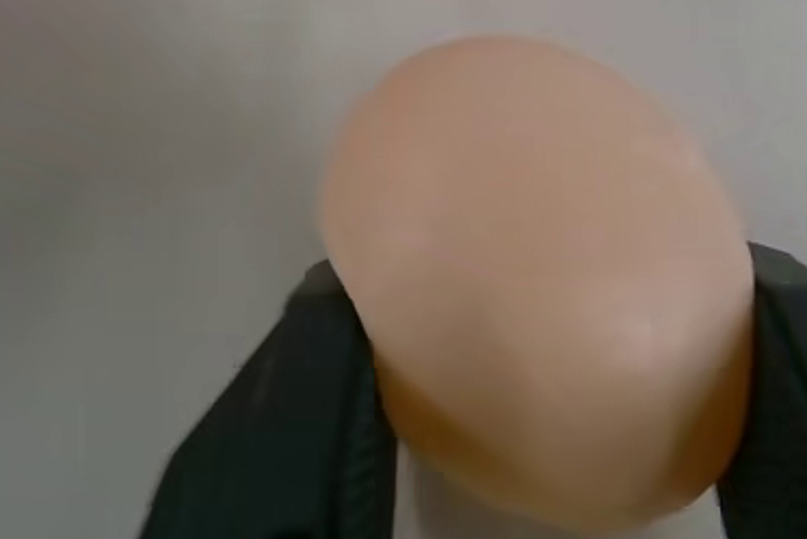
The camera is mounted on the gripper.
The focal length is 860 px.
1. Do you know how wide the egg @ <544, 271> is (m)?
0.036
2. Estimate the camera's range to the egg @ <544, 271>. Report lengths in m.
0.069
